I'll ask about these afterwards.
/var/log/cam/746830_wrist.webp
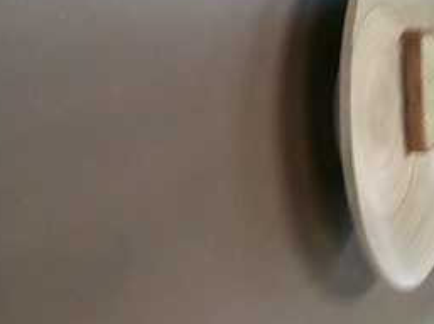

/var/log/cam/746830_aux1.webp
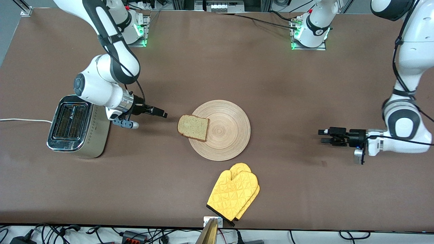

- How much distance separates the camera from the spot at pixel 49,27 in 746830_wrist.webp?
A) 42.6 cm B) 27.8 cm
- B
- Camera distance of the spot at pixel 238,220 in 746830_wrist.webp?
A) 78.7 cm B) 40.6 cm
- B
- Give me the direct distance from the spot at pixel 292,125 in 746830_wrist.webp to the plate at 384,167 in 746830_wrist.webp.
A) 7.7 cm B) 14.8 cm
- B
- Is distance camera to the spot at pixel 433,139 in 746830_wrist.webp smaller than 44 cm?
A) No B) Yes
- A
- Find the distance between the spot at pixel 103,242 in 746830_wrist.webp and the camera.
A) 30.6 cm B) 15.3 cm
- A
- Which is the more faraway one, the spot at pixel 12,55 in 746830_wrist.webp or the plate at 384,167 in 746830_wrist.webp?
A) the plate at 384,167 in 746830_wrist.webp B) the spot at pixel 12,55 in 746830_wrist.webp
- A
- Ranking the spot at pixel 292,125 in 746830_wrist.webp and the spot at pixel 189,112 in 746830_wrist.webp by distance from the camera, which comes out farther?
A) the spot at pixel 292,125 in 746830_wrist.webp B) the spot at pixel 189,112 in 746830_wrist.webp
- A
